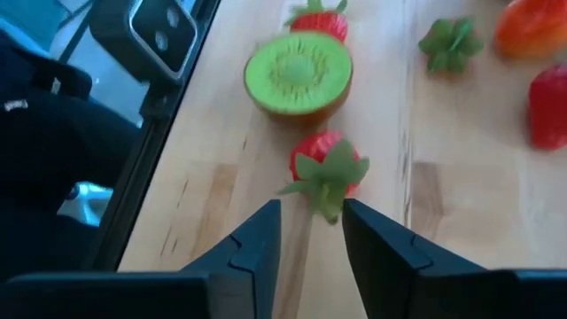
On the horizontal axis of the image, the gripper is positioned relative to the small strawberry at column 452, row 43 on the left.
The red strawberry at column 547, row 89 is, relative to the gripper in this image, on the right.
